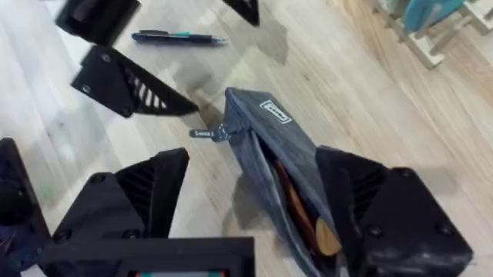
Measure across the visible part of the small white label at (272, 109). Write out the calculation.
True size ≈ 3.8 cm
Edges: (263, 101), (287, 122)
Size in the image = sqrt((287 - 263)^2 + (122 - 101)^2) = 32 px
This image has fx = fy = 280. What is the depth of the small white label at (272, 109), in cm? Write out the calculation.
Distance = focal length * true size / size in the image = 280 * 3.8 / 32 = 33.2 cm
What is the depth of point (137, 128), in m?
0.41
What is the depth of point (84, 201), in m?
0.13
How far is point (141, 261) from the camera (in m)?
0.09
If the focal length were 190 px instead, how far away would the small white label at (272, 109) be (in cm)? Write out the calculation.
Distance = focal length * true size / size in the image = 190 * 3.8 / 32 = 22.6 cm
